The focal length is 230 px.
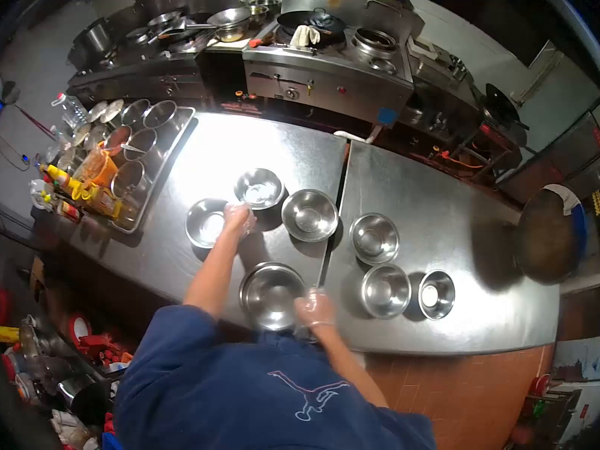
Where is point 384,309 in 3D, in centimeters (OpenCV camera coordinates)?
(26.7, 26.7, 65.8)

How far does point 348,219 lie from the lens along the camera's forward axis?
0.775 m

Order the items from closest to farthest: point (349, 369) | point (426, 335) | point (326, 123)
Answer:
point (349, 369) → point (426, 335) → point (326, 123)

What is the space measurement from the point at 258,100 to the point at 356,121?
0.868 metres

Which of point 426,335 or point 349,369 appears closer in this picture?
point 349,369

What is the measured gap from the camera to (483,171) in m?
1.903

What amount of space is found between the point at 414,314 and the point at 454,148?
6.734ft

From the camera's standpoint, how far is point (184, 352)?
254 millimetres

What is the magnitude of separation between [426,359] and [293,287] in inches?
61.45

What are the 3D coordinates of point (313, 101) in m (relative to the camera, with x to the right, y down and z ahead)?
(0.104, -0.928, 1.554)

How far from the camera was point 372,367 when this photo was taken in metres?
1.411

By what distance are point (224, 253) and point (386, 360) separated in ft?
4.986

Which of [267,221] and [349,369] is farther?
[267,221]

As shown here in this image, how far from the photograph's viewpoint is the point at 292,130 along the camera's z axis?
0.896 m

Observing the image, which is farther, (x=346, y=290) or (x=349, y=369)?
(x=346, y=290)

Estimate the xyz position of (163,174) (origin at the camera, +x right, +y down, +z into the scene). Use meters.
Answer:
(-0.530, -0.199, 0.762)

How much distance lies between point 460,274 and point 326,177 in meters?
0.671

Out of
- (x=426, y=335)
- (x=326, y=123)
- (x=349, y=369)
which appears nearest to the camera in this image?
(x=349, y=369)

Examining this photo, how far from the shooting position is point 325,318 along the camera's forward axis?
0.524 m

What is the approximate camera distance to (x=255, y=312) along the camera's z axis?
0.626 metres

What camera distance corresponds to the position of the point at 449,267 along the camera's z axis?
752 mm

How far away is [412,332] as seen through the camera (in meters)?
0.668

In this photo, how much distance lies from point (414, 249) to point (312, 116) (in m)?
1.395
